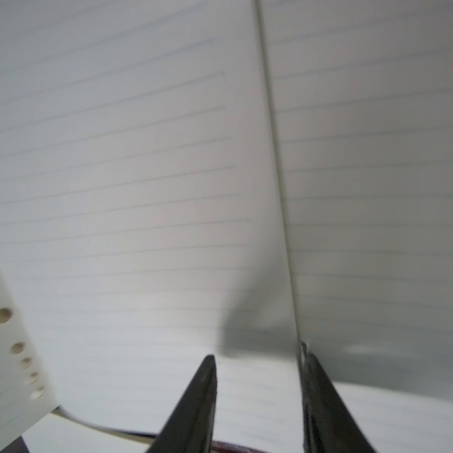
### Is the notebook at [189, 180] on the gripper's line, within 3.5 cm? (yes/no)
No.

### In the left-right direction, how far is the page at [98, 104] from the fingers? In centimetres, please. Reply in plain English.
The arm's lateral step to align the jaws with the page at [98, 104] is 5.3 cm to the left.

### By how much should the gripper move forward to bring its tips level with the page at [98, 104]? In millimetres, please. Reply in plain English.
Depth-wise, along the approach, the page at [98, 104] lies in front of the fingers by 28 mm.

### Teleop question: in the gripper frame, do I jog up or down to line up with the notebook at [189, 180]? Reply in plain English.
In the gripper frame, pointing straight at the notebook at [189, 180] requires the gripper to move up.

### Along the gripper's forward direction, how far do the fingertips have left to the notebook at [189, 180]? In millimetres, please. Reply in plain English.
The axial distance from the jaws to the notebook at [189, 180] is 18 mm.

